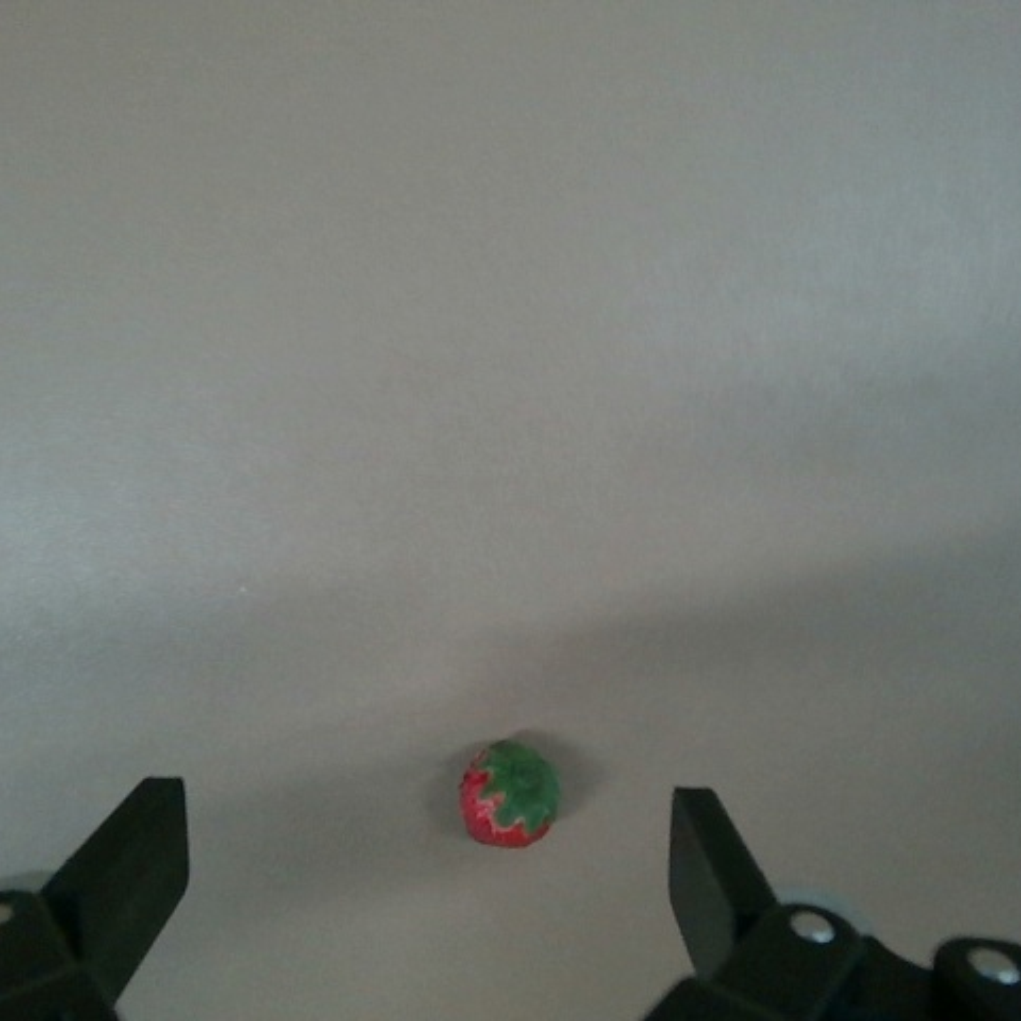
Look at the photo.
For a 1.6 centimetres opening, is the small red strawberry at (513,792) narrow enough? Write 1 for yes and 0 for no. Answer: 0
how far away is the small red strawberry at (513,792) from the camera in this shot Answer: The camera is separated from the small red strawberry at (513,792) by 25 centimetres.
